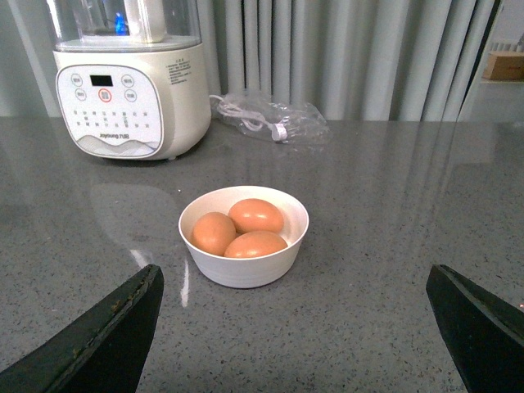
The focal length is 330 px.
Question: How far is the white bowl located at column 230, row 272 laterally from where the fingertips are?
Answer: left 3 cm

Question: How far forward, along the gripper's axis, is the white bowl from the tips of the jaws?
Answer: 13 cm

